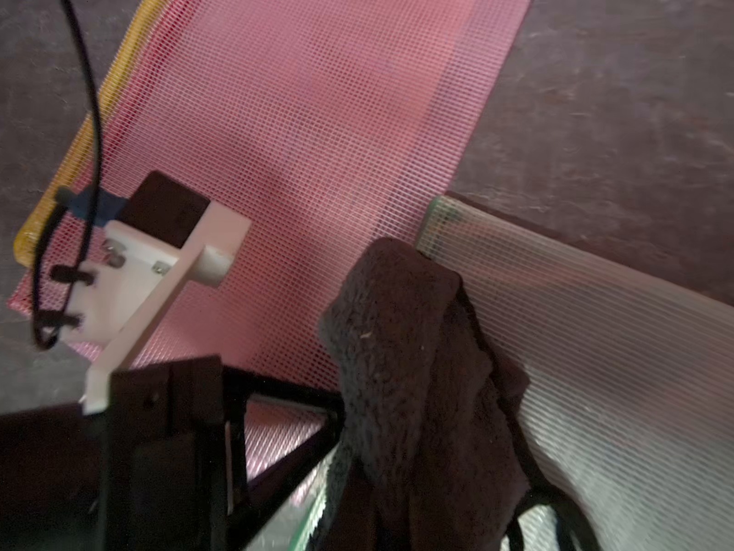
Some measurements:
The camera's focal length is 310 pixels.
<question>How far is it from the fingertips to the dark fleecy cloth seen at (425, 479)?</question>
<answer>about 2.3 centimeters</answer>
